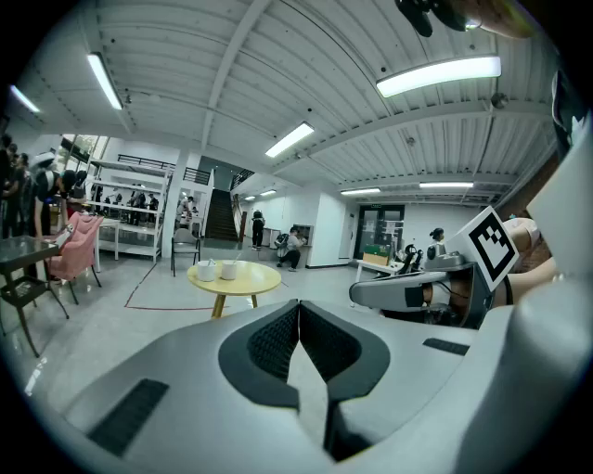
**Give me the range from the camera to the point at (354, 191). Give it in centimetres.**
384 centimeters.

**Taking 100 centimeters as the threshold, is the point at (323, 147) beyond it from the camera? (Y/N)**
Y.

**depth from camera for the point at (370, 162)
Give it in centimetres.**
288 centimeters.

**So how far away from us is the point at (231, 134) in this picture, in centimetres?**
248 centimeters.

**What's nearer the camera in this picture, the point at (362, 164) or the point at (352, 130)?**
The point at (352, 130).

